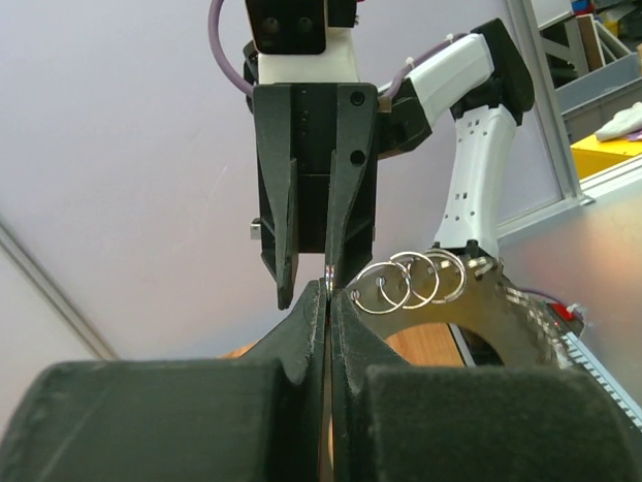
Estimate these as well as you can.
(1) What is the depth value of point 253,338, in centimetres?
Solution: Close to 88.9 cm.
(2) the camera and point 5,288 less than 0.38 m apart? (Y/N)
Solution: N.
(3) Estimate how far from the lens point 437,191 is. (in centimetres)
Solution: 75.8 cm or so.
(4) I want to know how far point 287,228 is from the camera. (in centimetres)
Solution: That's 19.4 cm.
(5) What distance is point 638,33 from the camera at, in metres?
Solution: 4.550 m, roughly.
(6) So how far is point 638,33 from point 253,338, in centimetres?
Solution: ~590.3 cm
